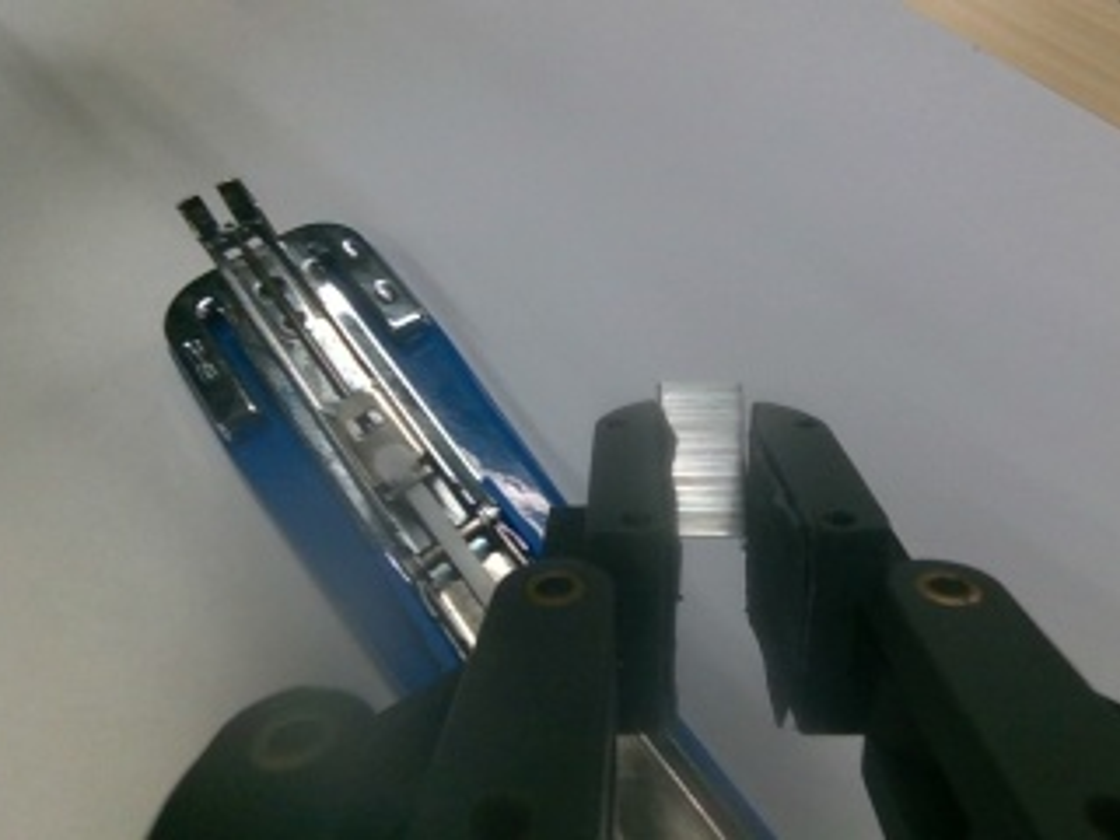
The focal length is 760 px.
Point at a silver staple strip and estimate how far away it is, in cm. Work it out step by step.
Pixel: (705, 453)
Opposite edges: (703, 386), (703, 537)
Size in the image = 537 - 386 = 151 px
True size ≈ 1.9 cm
Distance = focal length * true size / size in the image = 760 * 1.9 / 151 = 9.6 cm
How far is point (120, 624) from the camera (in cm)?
16.2
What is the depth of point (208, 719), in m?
0.152
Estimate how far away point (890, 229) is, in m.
0.216
